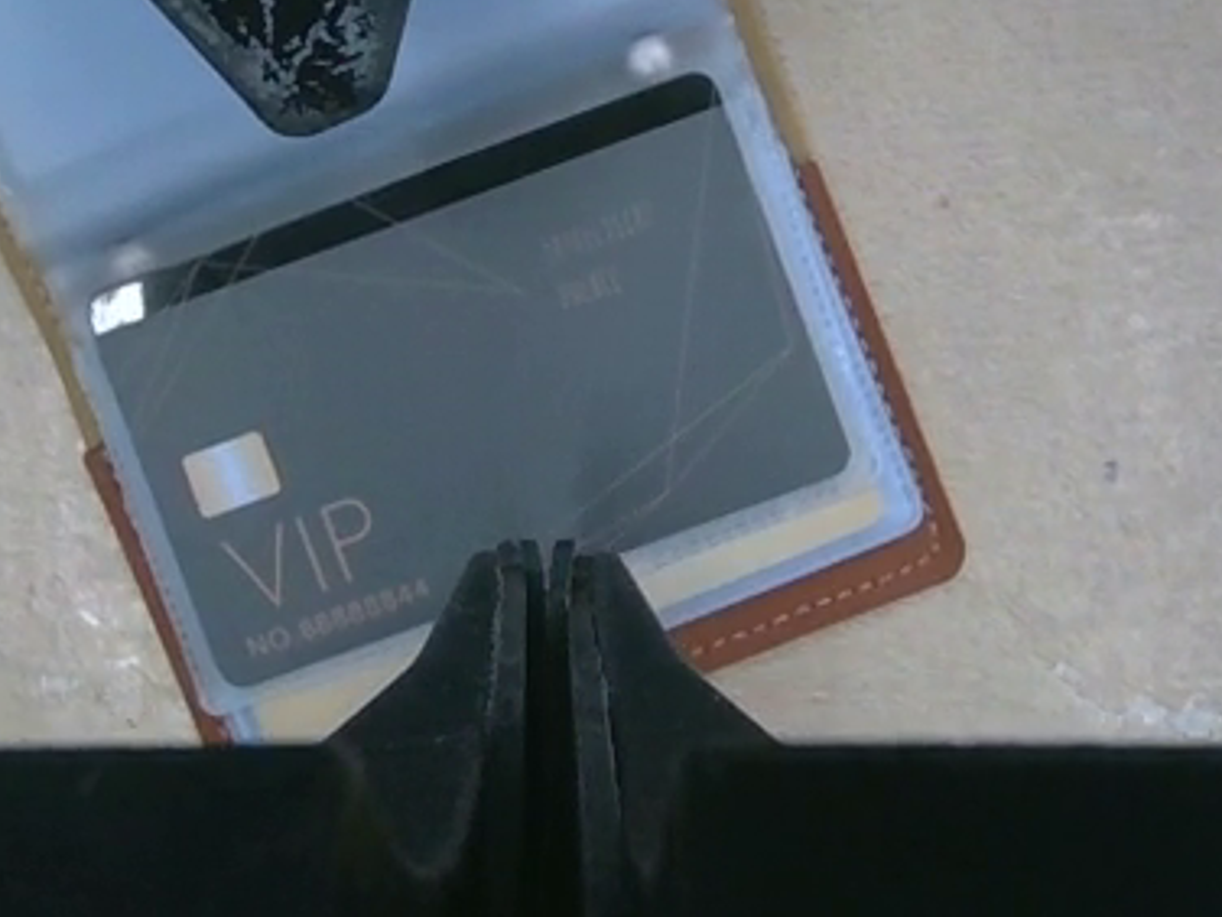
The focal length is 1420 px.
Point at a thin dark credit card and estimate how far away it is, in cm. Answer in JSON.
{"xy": [492, 359], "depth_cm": 17.9}
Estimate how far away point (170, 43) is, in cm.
17.8
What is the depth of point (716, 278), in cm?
17.8
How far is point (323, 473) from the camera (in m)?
0.18
